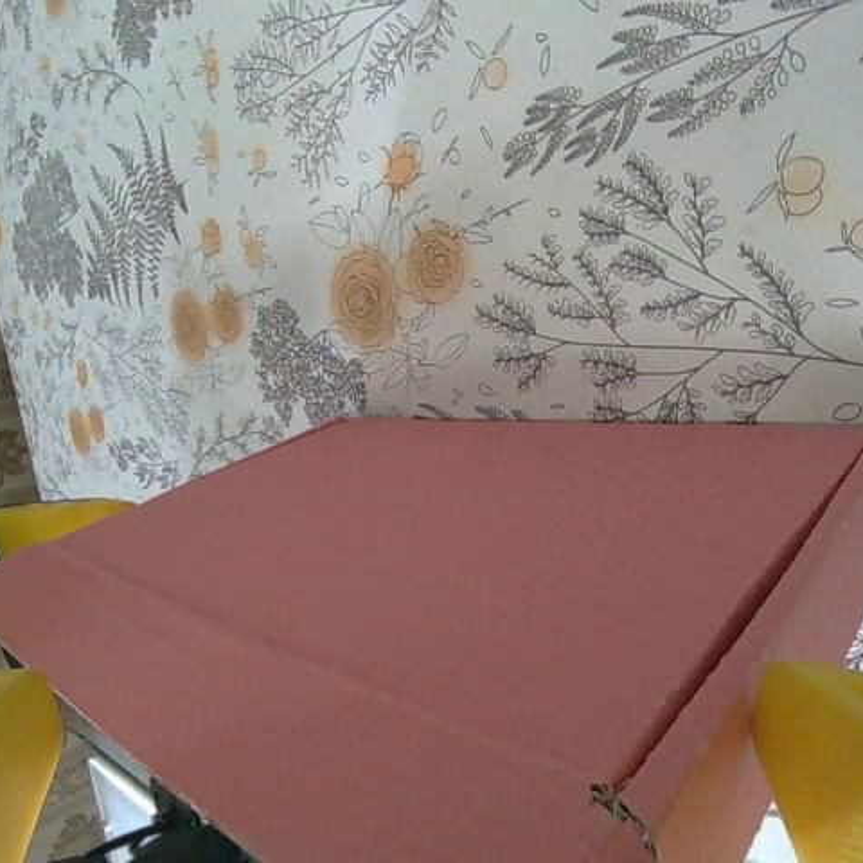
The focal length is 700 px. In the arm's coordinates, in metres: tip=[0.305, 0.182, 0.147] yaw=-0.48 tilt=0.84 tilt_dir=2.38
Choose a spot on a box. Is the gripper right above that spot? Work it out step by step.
Box: pixel (482, 576)
Spot straight below the gripper: (536, 622)
Error right in the image ≈ -0.022 m
Error up in the image ≈ -0.003 m
Image right, in the arm's axes = (cos(yaw), sin(yaw)) = (cos(-0.48), sin(-0.48)) = (0.887, -0.462)
Image up, in the arm's axes = (-sin(yaw), cos(yaw)) = (0.462, 0.887)
Move = error right × image right + error up × image up = -0.022 × (0.887, -0.462) + (-0.003) × (0.462, 0.887) = (-0.021, 0.008) m
Target = tip + move = (0.305, 0.182) + (-0.021, 0.008) = (0.284, 0.190) m
Length of the move = √((-0.021)² + 0.008²) = 0.022 m
Lined up (within 0.02 m)? 0.022 ≥ 0.02, so no
